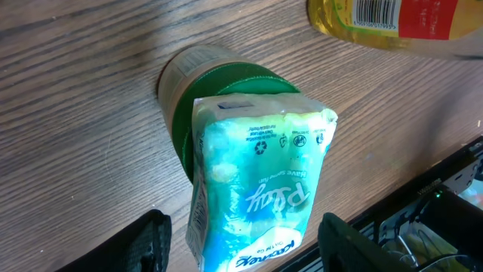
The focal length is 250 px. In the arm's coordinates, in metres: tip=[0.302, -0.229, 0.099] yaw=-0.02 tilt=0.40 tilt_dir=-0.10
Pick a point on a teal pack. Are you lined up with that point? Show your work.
Teal pack: pixel (260, 189)
Where the gripper would land: (239, 223)
Gap right in the picture ≈ 0.006 m
Gap up in the picture ≈ 0.017 m
Picture right, in the arm's axes = (cos(yaw), sin(yaw)) = (cos(-0.02), sin(-0.02)) = (1.000, -0.020)
Picture up, in the arm's axes = (-sin(yaw), cos(yaw)) = (0.020, 1.000)
Move = gap right × picture right + gap up × picture up = 0.006 × (1.000, -0.020) + 0.017 × (0.020, 1.000) = (0.006, 0.017) m
Goal = tip + move = (0.302, -0.229) + (0.006, 0.017) = (0.308, -0.212) m
Length of the move = √(0.006² + 0.017²) = 0.018 m
Lined up (within 0.02 m)? 0.018 < 0.02, so yes
